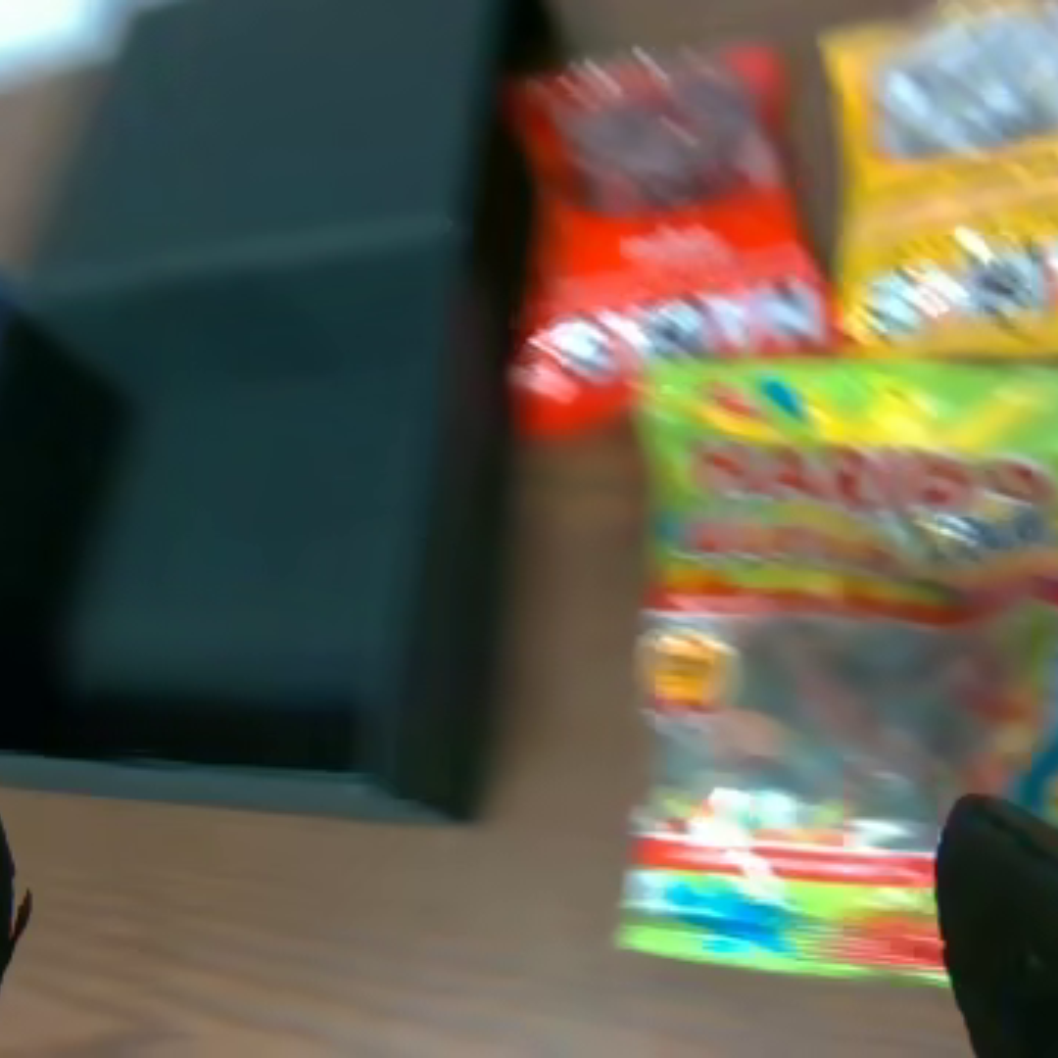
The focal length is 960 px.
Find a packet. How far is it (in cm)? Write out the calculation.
Position in the image: (674, 268)
Edge pixels: (539, 256), (793, 203)
Size in pixels = √((793 − 539)² + (256 − 203)²) = 259 px
True size ≈ 9.0 cm
Distance from the camera = focal length × true size / size in pixels = 960 × 9.0 / 259 = 33.4 cm
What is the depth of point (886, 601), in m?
0.28
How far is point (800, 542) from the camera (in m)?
0.29
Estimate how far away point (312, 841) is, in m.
0.33
